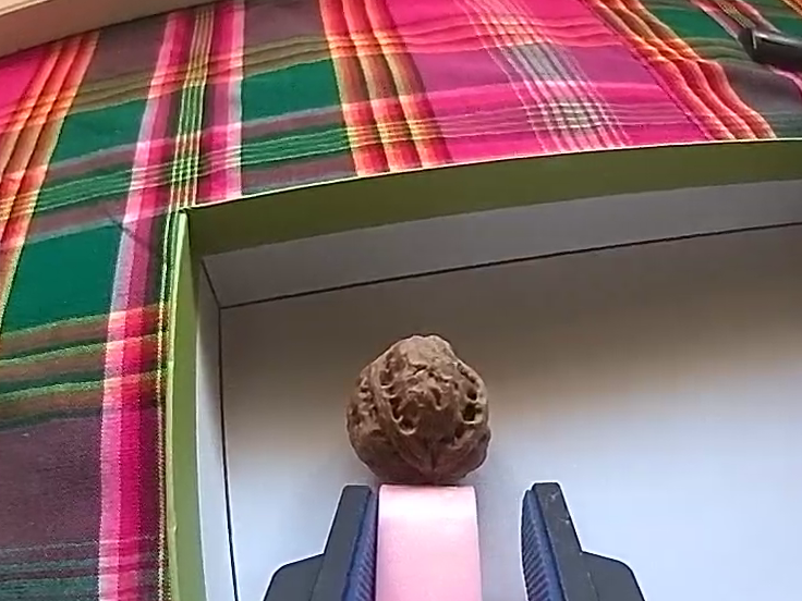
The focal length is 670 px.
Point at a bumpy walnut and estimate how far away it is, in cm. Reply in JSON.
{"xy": [421, 412], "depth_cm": 12.2}
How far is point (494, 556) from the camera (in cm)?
13.0
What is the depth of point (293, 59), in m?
0.25
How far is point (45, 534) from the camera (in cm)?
12.9
